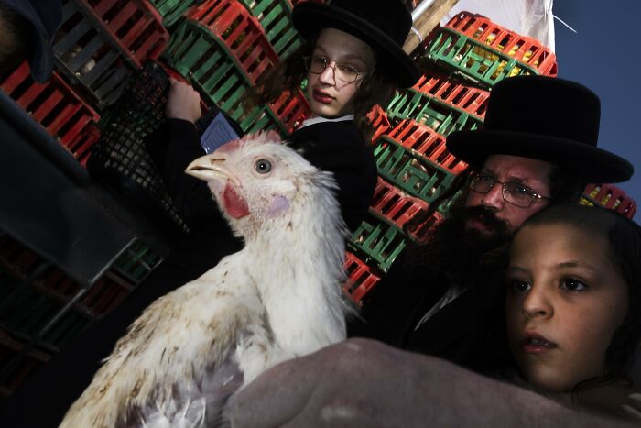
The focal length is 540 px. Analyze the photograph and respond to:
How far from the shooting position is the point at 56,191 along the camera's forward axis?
1.25m

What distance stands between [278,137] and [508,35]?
2.09 meters

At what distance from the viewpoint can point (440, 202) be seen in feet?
6.15

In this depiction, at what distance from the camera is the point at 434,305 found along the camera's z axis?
116cm

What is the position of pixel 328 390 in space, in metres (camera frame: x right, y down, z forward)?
(0.01, 0.15, 0.45)

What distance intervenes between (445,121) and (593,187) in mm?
871

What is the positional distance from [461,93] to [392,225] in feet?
2.74

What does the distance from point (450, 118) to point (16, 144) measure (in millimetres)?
1850

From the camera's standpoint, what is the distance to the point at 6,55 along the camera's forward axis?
111 cm

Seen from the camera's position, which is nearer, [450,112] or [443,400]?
[443,400]

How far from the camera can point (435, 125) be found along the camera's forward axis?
8.38 feet

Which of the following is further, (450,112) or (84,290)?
(450,112)

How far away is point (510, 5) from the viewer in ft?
12.1

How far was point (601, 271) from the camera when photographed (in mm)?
678

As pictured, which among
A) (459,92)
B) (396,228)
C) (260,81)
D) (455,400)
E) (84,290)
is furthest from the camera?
(459,92)

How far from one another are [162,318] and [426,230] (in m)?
1.25

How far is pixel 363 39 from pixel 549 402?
113 cm

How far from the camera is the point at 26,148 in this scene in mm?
1191

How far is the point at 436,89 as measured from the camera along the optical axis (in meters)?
2.68

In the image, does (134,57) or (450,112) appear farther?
(450,112)

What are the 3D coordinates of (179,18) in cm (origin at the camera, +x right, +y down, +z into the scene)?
(-48, -67, 185)

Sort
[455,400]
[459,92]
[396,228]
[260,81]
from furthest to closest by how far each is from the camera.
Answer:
[459,92]
[396,228]
[260,81]
[455,400]

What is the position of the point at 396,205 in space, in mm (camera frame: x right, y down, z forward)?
(311, -34, 2227)
